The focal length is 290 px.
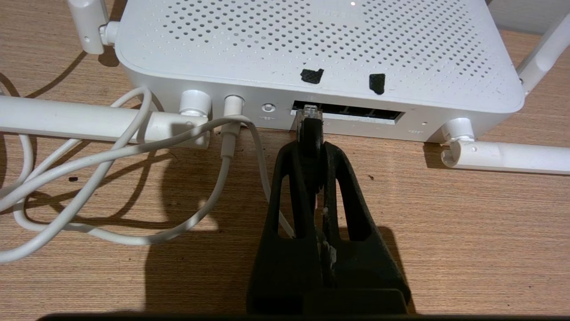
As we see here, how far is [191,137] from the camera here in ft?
0.381

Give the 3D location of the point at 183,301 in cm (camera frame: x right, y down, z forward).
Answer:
(-4.0, 5.4, 11.4)

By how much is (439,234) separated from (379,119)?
0.065m

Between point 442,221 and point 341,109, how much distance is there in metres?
0.078

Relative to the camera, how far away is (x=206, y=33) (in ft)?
0.422

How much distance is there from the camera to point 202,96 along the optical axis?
0.126 metres

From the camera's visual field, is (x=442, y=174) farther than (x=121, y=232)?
Yes

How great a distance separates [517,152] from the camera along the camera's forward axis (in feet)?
0.461

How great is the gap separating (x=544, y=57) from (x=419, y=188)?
9.7 cm

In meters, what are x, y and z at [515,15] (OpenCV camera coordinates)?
(0.170, -0.108, 0.210)

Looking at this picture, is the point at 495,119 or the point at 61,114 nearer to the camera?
the point at 61,114

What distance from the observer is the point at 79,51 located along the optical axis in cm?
15.6

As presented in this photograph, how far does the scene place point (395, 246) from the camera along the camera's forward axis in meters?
0.139

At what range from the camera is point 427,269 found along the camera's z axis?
0.136 metres

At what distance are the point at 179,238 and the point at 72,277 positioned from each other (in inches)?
1.62

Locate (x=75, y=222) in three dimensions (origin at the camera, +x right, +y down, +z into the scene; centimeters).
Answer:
(-8.8, 2.5, 12.1)

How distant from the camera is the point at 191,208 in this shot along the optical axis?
13.0 centimetres

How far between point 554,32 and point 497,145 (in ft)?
0.220

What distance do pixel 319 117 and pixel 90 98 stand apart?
11.5 centimetres

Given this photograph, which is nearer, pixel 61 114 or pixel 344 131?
pixel 61 114

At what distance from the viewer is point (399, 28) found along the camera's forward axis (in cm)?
14.8
